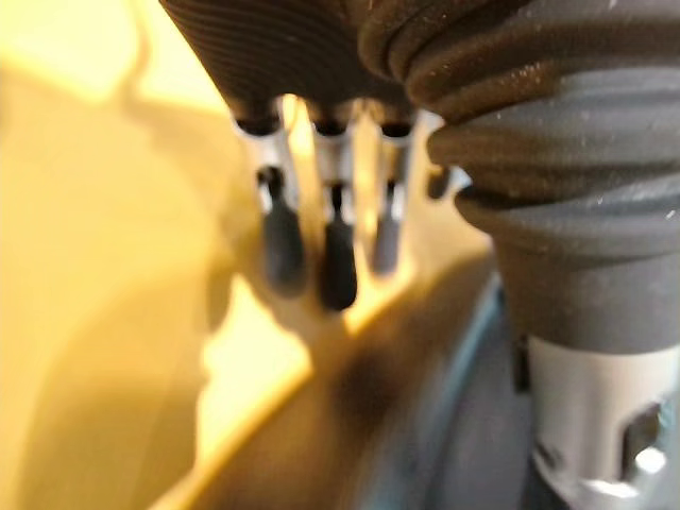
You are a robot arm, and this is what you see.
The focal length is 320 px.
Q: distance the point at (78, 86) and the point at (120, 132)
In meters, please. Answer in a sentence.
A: The actual distance between the point at (78, 86) and the point at (120, 132) is close to 0.024 meters.
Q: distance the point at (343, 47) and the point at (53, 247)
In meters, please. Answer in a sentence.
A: The actual distance between the point at (343, 47) and the point at (53, 247) is close to 0.131 meters.
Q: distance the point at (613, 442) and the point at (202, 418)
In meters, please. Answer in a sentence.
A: The actual distance between the point at (613, 442) and the point at (202, 418) is close to 0.140 meters.
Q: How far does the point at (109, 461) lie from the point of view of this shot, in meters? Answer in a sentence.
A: The distance from the camera to the point at (109, 461) is 0.118 meters.
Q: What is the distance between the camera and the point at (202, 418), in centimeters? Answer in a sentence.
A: The distance between the lens and the point at (202, 418) is 13.7 centimeters.
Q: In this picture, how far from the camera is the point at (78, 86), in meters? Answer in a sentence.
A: From the lens, the point at (78, 86) is about 0.141 meters away.
